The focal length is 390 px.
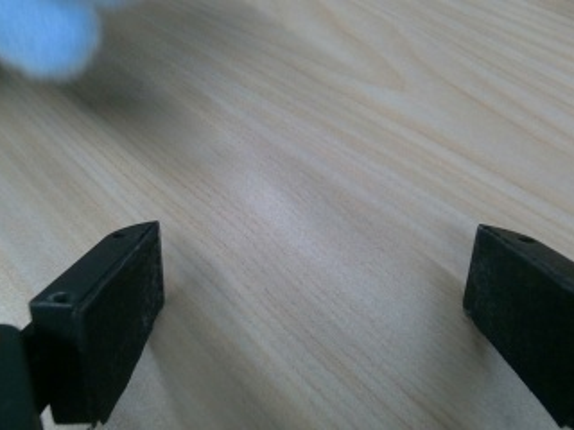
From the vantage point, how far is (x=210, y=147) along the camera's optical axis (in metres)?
0.127

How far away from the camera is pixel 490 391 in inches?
3.70

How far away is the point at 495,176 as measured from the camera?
0.408ft

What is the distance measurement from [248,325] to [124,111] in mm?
86

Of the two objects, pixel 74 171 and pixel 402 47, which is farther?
pixel 402 47

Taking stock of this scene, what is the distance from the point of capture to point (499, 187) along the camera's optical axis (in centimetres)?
12.2

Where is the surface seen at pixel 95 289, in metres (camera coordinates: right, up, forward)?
(-0.030, -0.012, 0.061)

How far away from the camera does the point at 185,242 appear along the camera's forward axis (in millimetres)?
110

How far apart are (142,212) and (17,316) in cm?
4.2

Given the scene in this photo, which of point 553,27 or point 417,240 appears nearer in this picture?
point 417,240

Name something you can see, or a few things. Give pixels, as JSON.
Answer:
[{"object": "blue glove", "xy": [13, 31]}]

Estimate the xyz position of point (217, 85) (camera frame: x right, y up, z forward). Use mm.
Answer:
(-25, 47, 141)

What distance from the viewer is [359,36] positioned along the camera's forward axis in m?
0.156

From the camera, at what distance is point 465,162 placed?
127 millimetres

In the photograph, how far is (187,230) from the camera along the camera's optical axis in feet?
0.368

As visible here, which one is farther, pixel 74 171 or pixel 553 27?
pixel 553 27

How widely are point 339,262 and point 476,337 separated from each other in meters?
0.039

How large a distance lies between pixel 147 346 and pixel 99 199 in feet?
0.157
